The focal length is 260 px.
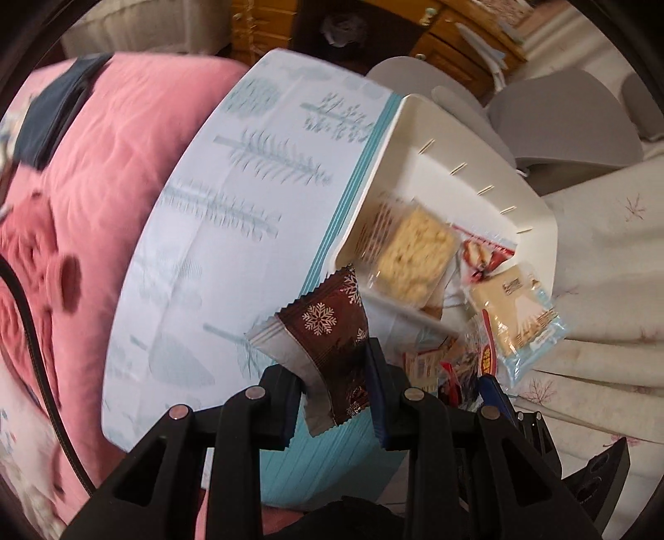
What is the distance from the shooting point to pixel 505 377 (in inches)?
8.94

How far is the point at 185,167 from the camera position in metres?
0.26

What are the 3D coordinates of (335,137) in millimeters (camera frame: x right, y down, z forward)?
(7, -190, 301)

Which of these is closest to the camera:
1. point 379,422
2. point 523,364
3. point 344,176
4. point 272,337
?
point 379,422

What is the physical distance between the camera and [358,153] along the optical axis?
1.006 feet

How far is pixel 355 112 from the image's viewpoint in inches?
12.19

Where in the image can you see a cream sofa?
[602, 258]

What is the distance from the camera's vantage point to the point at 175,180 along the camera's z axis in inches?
10.01

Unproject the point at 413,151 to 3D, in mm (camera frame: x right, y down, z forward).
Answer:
(120, -187, 322)

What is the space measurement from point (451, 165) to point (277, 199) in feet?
0.84

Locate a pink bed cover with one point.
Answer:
(104, 175)

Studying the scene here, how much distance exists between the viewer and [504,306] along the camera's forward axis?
9.65 inches

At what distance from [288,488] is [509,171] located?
1.754 feet

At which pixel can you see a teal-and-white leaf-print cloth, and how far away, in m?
(233, 233), 0.269 m

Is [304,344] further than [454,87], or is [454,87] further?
[454,87]

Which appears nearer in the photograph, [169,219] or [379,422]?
[379,422]

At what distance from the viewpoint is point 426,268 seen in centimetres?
22.8

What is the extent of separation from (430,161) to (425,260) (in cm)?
19.6

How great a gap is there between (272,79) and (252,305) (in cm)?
32.6

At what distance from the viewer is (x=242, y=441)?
0.183 ft

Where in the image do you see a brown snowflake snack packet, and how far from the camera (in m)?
[332, 332], 0.101 m
